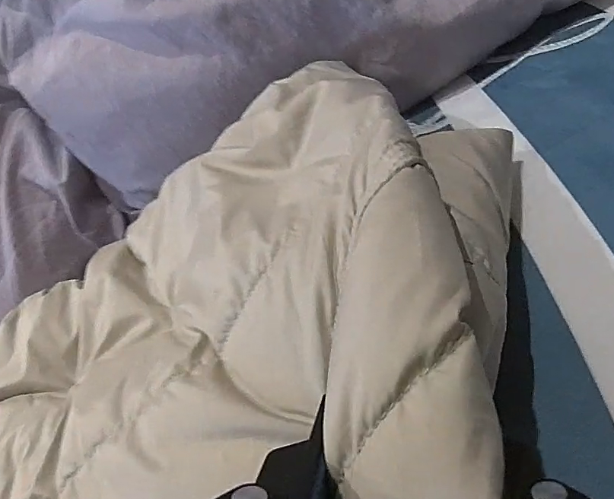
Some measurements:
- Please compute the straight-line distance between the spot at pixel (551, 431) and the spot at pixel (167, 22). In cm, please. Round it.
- 28 cm.
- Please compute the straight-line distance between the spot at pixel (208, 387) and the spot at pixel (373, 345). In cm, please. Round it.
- 8 cm.
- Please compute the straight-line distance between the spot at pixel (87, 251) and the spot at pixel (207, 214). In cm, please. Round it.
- 26 cm.
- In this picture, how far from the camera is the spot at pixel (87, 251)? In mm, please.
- 397 mm.
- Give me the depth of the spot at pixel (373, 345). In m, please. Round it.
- 0.10 m.
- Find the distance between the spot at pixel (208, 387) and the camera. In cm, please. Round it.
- 16 cm.
